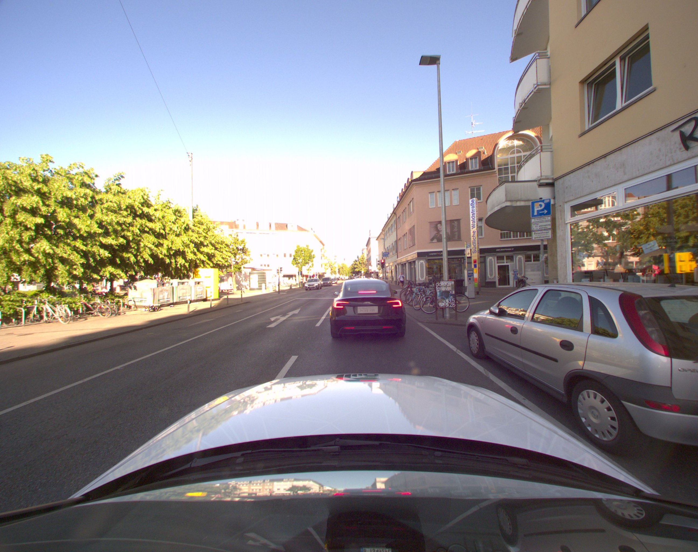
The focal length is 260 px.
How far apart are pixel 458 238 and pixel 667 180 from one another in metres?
18.1

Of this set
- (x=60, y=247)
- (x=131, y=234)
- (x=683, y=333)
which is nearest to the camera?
(x=683, y=333)

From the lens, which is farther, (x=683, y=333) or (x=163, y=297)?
(x=163, y=297)

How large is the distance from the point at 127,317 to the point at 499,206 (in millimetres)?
15992

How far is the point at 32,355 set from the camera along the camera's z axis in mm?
6236

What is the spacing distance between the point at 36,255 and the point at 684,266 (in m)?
19.8

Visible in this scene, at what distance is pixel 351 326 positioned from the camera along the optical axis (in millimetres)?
5812

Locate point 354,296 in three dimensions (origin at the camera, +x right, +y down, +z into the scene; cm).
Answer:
(2, 48, 588)

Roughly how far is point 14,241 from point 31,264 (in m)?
1.86

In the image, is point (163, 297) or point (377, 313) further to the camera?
point (163, 297)

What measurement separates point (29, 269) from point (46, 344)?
5560 millimetres

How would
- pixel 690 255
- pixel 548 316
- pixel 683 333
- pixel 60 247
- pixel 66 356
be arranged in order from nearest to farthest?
pixel 683 333
pixel 548 316
pixel 690 255
pixel 66 356
pixel 60 247

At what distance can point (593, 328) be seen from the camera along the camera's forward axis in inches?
96.1

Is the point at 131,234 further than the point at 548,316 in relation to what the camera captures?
Yes

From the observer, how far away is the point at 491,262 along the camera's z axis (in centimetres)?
2480

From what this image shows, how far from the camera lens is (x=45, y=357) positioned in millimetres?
5991

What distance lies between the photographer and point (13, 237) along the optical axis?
9.35m

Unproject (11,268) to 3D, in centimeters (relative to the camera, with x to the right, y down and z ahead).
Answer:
(-1267, -20, 967)

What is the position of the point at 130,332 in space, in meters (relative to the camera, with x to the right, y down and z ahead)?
(-7.67, 1.95, 8.97)

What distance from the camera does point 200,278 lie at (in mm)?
19665

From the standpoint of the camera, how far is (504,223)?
1214 centimetres

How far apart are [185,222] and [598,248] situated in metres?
21.5

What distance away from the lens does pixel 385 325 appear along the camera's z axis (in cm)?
577
